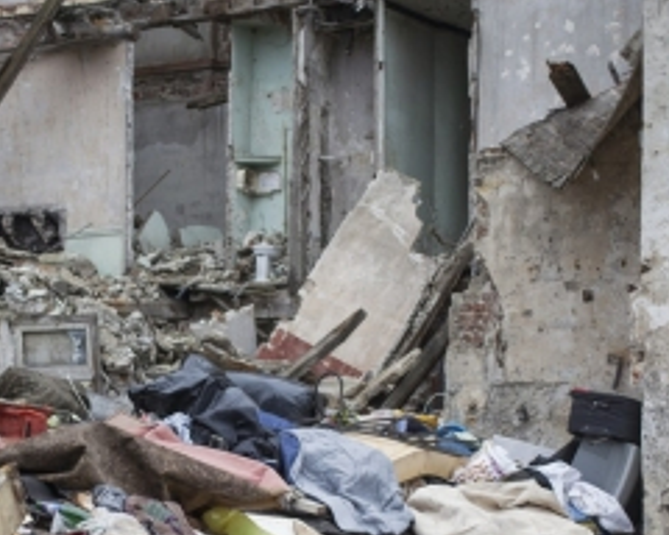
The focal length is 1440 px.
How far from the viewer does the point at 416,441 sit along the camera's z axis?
9893mm

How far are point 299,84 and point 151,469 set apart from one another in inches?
303

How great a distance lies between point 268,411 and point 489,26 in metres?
4.64

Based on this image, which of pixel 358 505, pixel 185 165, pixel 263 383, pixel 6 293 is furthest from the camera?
pixel 185 165

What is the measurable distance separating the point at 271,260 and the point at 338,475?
6.51 meters

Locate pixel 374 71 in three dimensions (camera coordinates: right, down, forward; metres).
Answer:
(0.41, -1.91, 14.38)

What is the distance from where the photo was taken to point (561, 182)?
420 inches

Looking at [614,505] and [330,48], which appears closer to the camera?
[614,505]

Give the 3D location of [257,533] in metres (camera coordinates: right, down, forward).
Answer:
(-0.38, 1.33, 7.23)

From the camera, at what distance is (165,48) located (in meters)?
17.5

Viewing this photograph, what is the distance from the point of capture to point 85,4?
51.9 feet

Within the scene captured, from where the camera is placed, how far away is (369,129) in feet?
48.0

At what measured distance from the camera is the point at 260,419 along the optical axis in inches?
351

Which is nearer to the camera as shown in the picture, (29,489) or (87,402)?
(29,489)

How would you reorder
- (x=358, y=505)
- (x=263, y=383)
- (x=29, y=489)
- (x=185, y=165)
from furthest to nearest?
(x=185, y=165), (x=263, y=383), (x=358, y=505), (x=29, y=489)

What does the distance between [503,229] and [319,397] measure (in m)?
2.09

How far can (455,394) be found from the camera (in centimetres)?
1136

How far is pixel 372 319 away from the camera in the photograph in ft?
42.9

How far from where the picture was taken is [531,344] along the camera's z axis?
36.5ft

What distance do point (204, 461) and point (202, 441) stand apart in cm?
123

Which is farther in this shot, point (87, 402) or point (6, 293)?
point (6, 293)

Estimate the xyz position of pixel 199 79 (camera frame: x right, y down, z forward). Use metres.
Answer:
(-1.50, -2.12, 17.09)

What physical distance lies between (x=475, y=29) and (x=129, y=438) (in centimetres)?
657
